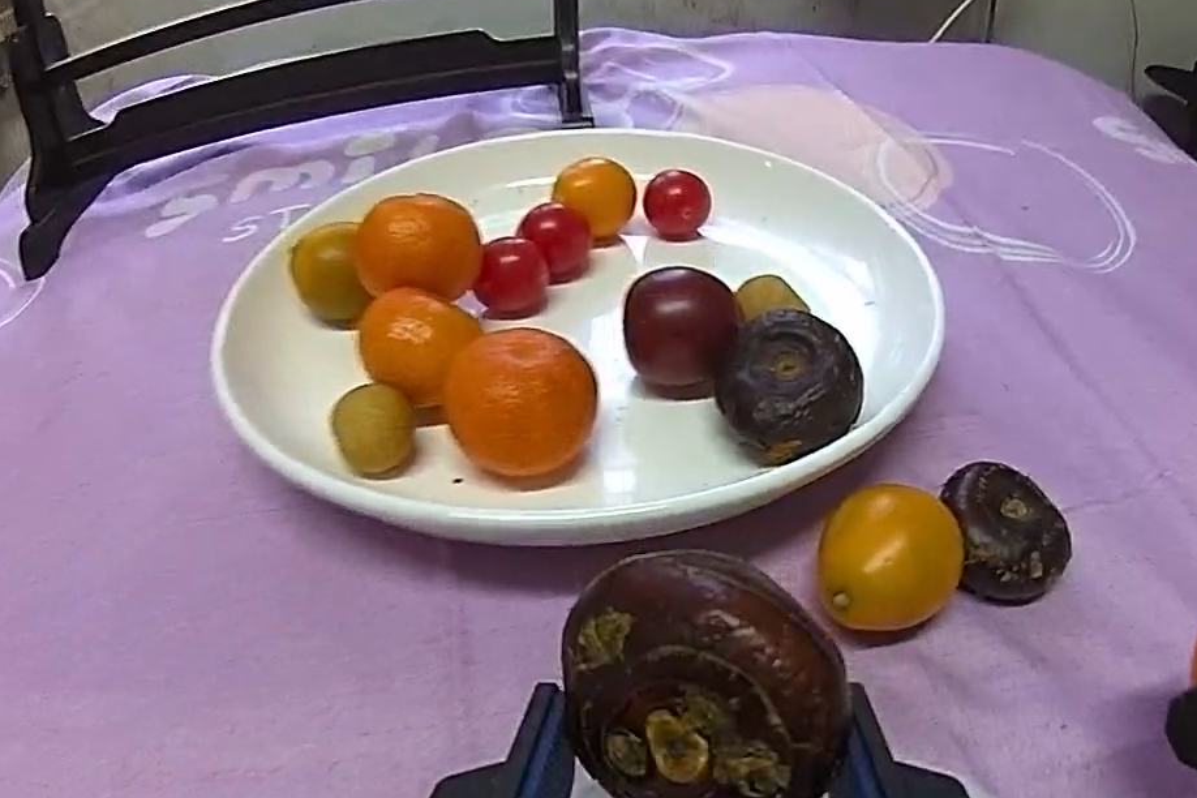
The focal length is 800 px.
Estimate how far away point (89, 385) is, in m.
0.26
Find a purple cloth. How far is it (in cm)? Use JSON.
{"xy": [38, 655], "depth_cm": 18.2}
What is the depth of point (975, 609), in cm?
21.5
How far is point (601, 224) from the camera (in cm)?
31.6
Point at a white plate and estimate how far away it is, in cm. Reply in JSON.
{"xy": [660, 467], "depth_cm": 23.6}
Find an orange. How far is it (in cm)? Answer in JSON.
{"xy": [523, 390], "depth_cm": 20.9}
